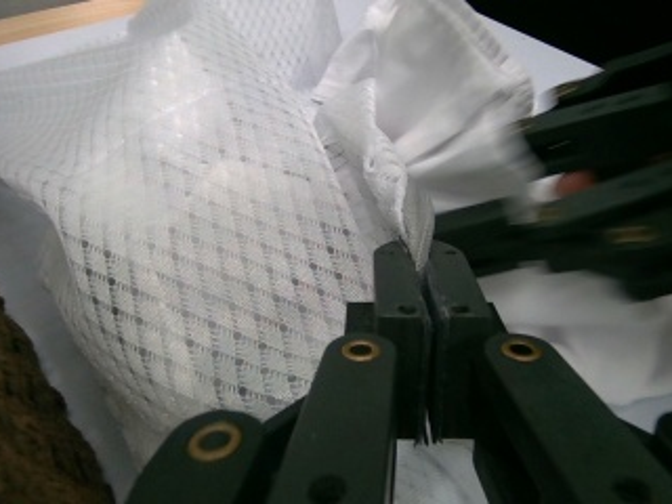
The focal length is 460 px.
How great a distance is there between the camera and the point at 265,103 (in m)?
0.163

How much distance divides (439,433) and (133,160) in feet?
0.383

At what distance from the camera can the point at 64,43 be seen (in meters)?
0.333

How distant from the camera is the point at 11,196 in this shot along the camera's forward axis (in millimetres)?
236

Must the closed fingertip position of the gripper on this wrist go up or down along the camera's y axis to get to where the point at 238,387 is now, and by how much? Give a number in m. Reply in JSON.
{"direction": "down", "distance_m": 0.026}

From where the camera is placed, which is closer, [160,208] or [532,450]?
[532,450]

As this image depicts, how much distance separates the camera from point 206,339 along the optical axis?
118 millimetres

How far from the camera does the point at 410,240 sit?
0.337 ft

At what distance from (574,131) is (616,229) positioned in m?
0.031

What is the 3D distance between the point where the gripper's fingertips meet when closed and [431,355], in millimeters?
36

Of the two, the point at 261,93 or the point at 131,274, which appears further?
the point at 261,93

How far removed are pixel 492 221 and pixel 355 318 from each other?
50mm

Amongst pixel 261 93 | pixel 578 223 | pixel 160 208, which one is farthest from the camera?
pixel 261 93

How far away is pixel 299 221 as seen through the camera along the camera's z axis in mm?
135

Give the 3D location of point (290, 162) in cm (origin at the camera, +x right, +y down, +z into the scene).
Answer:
(-1.4, -2.8, 14.5)

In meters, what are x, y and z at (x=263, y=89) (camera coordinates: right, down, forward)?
(-0.026, -0.059, 0.167)

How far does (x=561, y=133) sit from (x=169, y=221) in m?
0.110

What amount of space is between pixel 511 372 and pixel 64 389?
17.1cm

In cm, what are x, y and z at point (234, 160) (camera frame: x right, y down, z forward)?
(-3.1, -2.8, 14.4)

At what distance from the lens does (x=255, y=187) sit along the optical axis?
13.9 cm

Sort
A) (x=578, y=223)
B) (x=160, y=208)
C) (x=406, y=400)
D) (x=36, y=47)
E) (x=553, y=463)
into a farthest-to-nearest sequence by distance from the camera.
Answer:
(x=36, y=47)
(x=160, y=208)
(x=578, y=223)
(x=406, y=400)
(x=553, y=463)

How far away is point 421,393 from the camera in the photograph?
0.247ft

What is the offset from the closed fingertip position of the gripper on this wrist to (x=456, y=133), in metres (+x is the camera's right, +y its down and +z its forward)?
(0.017, -0.042, 0.017)

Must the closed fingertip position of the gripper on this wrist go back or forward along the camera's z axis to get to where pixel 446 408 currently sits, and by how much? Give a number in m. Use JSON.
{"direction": "back", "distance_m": 0.039}

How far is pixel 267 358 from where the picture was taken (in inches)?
4.72
